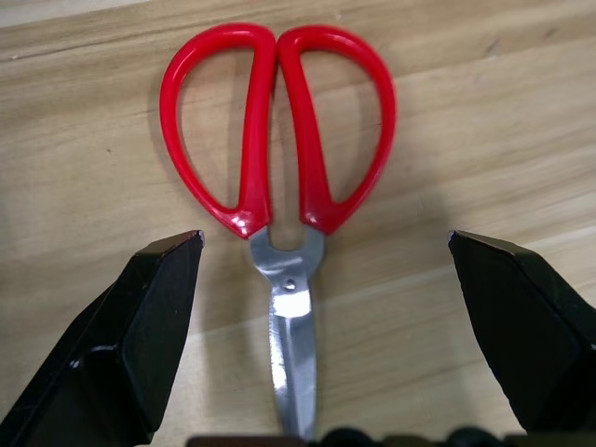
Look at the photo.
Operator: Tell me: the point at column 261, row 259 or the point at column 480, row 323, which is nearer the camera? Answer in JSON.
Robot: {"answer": "point at column 480, row 323"}
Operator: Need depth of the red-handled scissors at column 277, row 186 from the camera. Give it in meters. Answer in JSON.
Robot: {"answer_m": 0.138}
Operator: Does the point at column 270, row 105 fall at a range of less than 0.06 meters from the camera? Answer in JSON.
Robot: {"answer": false}
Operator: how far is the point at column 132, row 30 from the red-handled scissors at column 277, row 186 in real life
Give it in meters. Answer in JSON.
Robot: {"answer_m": 0.088}
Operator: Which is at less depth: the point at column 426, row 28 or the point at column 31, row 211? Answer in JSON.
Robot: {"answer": "point at column 31, row 211"}
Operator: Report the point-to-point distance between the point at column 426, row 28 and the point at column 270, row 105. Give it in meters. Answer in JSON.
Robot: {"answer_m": 0.075}
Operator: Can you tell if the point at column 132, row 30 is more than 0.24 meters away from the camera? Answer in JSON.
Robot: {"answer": false}
